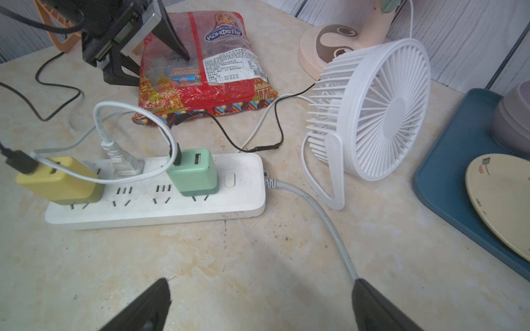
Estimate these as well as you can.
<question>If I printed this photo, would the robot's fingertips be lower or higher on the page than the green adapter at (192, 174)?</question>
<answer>Lower.</answer>
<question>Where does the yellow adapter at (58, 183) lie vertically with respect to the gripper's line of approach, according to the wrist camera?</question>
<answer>Up: 1.0 centimeters.</answer>
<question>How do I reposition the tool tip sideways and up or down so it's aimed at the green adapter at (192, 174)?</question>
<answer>Left: 6.5 centimeters, up: 1.1 centimeters.</answer>
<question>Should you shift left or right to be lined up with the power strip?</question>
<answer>Left.</answer>
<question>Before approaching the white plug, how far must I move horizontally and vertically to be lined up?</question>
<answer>Left: 15.0 centimeters, up: 0.5 centimeters.</answer>
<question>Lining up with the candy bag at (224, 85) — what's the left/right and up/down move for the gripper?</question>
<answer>Left: 5.7 centimeters, up: 7.3 centimeters.</answer>
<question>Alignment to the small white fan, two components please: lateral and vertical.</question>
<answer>Right: 11.4 centimeters, up: 5.5 centimeters.</answer>
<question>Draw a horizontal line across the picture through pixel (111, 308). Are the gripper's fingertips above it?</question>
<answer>Yes.</answer>
